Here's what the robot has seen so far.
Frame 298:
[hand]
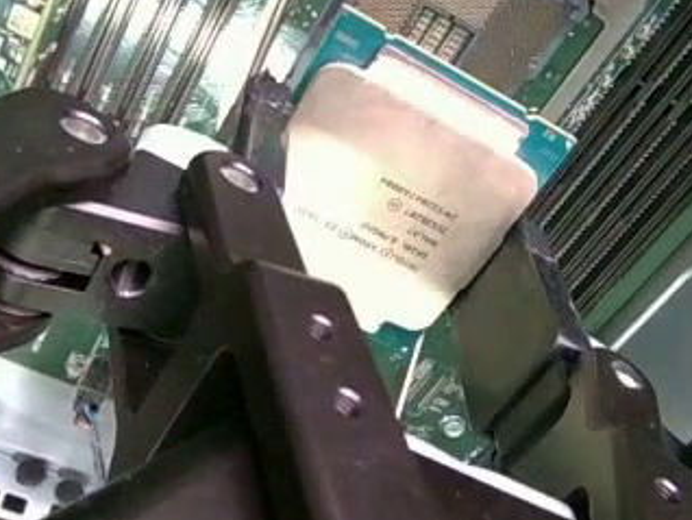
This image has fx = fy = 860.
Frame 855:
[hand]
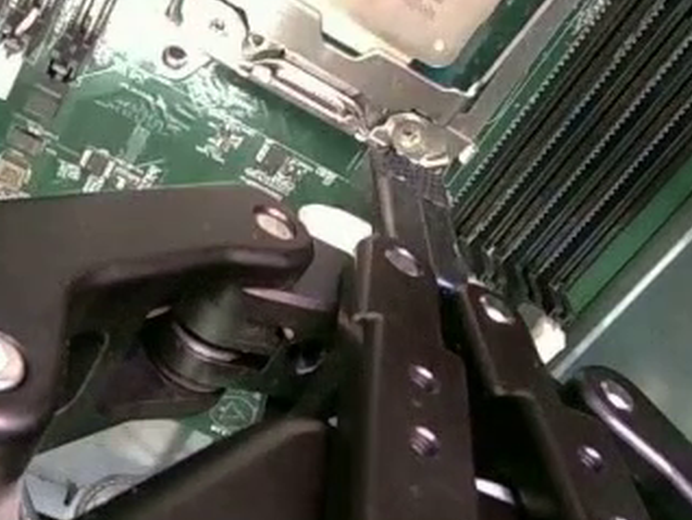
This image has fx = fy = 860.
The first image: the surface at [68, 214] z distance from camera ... 9.8 centimetres
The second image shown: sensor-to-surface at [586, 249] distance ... 21.0 centimetres
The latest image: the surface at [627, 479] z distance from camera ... 9.7 centimetres
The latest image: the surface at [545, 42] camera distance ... 18.3 centimetres
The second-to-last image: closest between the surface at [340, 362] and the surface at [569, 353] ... the surface at [340, 362]
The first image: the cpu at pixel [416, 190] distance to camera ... 14.5 centimetres
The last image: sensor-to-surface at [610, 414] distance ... 11.5 centimetres
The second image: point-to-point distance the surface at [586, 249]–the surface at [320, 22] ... 8.6 centimetres
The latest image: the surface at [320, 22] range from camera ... 17.4 centimetres
